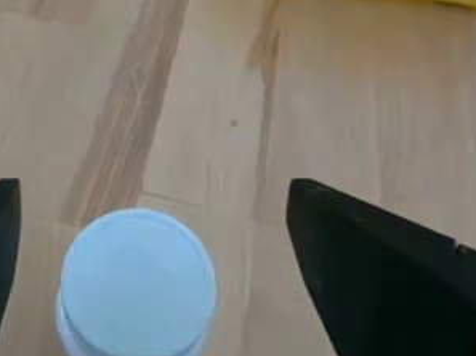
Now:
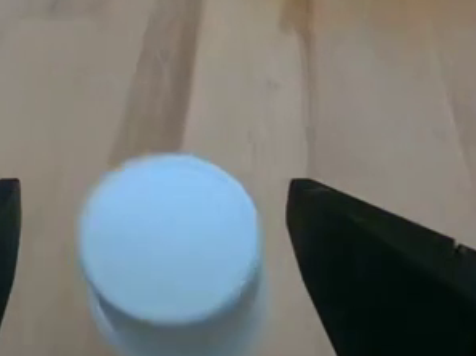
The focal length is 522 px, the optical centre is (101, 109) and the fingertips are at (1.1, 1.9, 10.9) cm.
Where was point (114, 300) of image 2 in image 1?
[88, 336]
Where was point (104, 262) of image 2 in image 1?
[84, 301]
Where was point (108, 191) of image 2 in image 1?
[90, 233]
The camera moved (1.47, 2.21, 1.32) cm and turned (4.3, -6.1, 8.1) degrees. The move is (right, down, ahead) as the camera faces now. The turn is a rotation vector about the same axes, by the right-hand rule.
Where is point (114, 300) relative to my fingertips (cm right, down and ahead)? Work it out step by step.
Same point in image 1: (88, 336)
Lens distortion: small
Corrected for the turn = (88, 336) rotated by (-4.3, 6.1, -8.1) degrees = (180, 381)
Parallax in y = 381 - 300 = 81 px
Pixels from centre = 381 - 109 = 272 px
Depth = (focal length * move down - pixels from centre * move ahead) / parallax = (522 * 2.21 - 272 * 1.32) / 81 = (1153.62 - 359.04) / 81 = 794.58 / 81 = 9.8 cm
Right of the camera = (x - centre x) * depth / focal length = (114 - 101) * 9.8 / 522 = 0.2 cm
Down from the camera = (y - centre y) * depth / focal length = (300 - 109) * 9.8 / 522 = 3.6 cm
Offset = (right, down, depth) - fingertips = (0.2, 3.6, 9.8) - (1.1, 1.9, 10.9) = (-0.9, 1.7, -1.1) cm
Is that point where the fingertips would close? maybe
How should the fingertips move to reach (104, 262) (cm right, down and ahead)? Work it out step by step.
Same point in image 1: (84, 301)
Lens distortion: small
Corrected for the turn = (84, 301) rotated by (-4.3, 6.1, -8.1) degrees = (171, 344)
Parallax in y = 344 - 262 = 82 px
Pixels from centre = 344 - 109 = 235 px
Depth = (focal length * move down - pixels from centre * move ahead) / parallax = (522 * 2.21 - 235 * 1.32) / 82 = (1153.62 - 310.2) / 82 = 843.42 / 82 = 10.3 cm
Right of the camera = (x - centre x) * depth / focal length = (104 - 101) * 10.3 / 522 = 0.1 cm
Down from the camera = (y - centre y) * depth / focal length = (262 - 109) * 10.3 / 522 = 3.0 cm
Offset = (right, down, depth) - fingertips = (0.1, 3.0, 10.3) - (1.1, 1.9, 10.9) = (-1.0, 1.1, -0.6) cm
Is that point where the fingertips would close? yes
